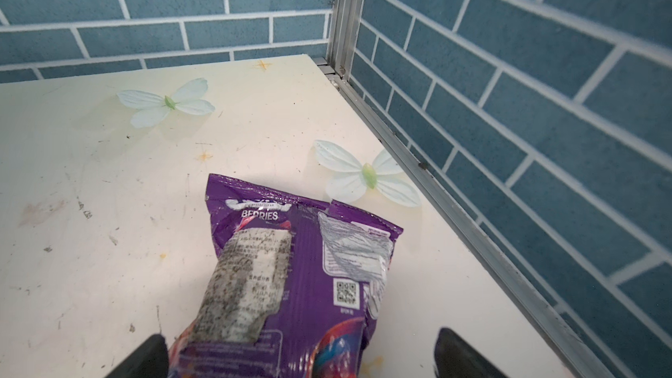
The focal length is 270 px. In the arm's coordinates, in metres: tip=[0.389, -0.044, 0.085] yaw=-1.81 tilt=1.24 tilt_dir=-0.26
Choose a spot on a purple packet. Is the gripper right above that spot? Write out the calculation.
Purple packet: pixel (267, 353)
Where the gripper would land: (292, 357)
Error right in the image ≈ -0.009 m
Error up in the image ≈ 0.001 m
Image right, in the arm's axes = (cos(yaw), sin(yaw)) = (cos(-1.81), sin(-1.81)) = (-0.237, -0.972)
Image up, in the arm's axes = (-sin(yaw), cos(yaw)) = (0.972, -0.237)
Move = error right × image right + error up × image up = -0.009 × (-0.237, -0.972) + 0.001 × (0.972, -0.237) = (0.003, 0.009) m
Target = tip + move = (0.389, -0.044) + (0.003, 0.009) = (0.392, -0.035) m
Length of the move = √(0.003² + 0.009²) = 0.009 m
Lined up (within 0.02 m)? 0.009 < 0.02, so yes
